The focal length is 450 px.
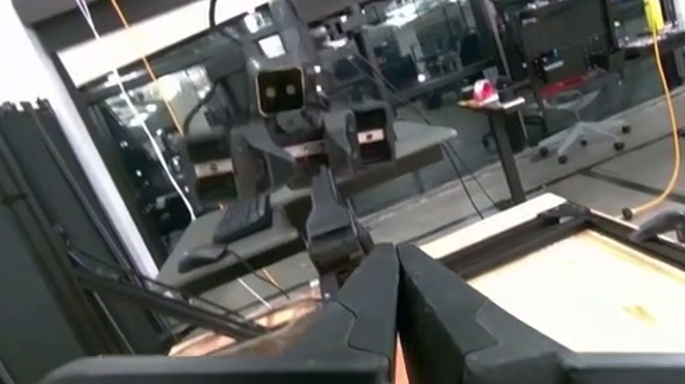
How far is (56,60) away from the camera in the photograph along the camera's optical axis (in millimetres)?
3391

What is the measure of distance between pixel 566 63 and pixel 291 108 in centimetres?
217.8

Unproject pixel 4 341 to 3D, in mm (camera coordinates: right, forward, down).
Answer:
(-1820, 2497, 805)

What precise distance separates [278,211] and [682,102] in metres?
3.81

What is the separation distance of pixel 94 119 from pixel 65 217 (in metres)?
0.94

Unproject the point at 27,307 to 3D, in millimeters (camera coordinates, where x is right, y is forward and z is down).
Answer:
(-1782, 2612, 655)

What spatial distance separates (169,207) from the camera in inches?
147.71

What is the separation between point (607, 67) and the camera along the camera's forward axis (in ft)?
7.17

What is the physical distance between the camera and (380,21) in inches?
137.99

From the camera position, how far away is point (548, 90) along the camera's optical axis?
2.24m

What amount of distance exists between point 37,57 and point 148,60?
2.409 ft

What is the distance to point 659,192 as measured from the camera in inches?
98.19

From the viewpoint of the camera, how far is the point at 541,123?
12.221 ft

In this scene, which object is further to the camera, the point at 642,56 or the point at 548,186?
the point at 548,186

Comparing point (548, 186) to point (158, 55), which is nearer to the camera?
point (548, 186)

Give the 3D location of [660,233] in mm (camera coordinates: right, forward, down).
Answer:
(413, 571, 54)

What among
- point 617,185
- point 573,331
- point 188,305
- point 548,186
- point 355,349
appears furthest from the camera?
point 548,186

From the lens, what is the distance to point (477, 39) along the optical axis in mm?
3604

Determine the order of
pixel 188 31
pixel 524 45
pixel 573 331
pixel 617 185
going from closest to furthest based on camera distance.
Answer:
pixel 573 331 < pixel 524 45 < pixel 617 185 < pixel 188 31

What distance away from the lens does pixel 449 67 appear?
3.62m

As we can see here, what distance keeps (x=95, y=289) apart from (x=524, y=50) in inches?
83.28

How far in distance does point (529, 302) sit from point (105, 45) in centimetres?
372.6

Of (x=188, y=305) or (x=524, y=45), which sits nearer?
(x=188, y=305)
